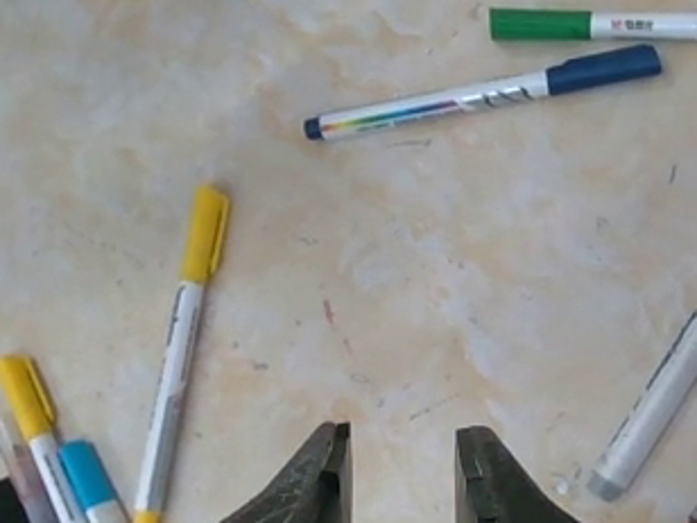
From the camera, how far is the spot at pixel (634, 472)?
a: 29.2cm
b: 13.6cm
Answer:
a
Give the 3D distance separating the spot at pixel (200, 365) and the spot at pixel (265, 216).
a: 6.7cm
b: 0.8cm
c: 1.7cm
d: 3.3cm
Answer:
a
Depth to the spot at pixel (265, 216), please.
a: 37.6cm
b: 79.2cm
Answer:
a
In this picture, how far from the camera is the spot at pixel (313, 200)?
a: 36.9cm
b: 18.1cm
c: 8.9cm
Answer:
a
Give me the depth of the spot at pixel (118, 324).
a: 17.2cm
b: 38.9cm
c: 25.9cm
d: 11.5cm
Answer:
b
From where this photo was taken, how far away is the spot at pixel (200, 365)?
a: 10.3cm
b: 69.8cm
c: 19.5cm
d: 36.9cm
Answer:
d
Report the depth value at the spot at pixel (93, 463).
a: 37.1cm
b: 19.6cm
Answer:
a
